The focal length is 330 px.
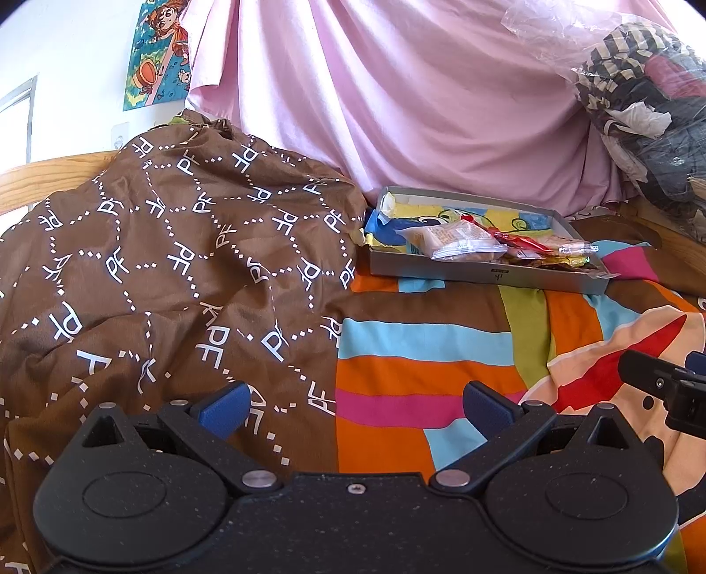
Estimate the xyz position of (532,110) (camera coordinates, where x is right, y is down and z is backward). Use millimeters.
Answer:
(375, -416, -542)

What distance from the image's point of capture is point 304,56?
47.4 centimetres

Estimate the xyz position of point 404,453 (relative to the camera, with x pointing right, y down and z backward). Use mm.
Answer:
(35, 109, -225)

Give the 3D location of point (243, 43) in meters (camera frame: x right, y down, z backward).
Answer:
(-0.218, -0.503, -0.459)

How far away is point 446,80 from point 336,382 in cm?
60.4

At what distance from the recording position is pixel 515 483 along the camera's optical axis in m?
0.056

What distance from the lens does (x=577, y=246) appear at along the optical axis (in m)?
0.367

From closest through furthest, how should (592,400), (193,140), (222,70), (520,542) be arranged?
1. (520,542)
2. (592,400)
3. (193,140)
4. (222,70)

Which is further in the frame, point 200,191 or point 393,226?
point 393,226

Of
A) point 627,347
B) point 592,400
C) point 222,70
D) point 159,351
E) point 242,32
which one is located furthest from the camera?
point 222,70

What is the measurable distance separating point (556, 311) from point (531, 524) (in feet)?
1.302

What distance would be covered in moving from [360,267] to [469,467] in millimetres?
374

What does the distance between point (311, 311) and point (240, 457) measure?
27.6 centimetres

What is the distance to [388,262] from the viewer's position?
409 millimetres

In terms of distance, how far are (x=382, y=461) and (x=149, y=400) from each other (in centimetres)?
17.3

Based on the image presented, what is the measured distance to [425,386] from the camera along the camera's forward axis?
0.297m

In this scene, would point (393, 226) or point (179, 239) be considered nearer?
point (179, 239)

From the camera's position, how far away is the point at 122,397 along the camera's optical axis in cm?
15.8

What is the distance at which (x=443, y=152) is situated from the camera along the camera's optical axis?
1.864 feet

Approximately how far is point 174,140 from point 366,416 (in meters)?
0.415

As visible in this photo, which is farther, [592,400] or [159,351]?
[592,400]

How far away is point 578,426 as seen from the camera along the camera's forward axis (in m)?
0.078

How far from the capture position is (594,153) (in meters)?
0.562
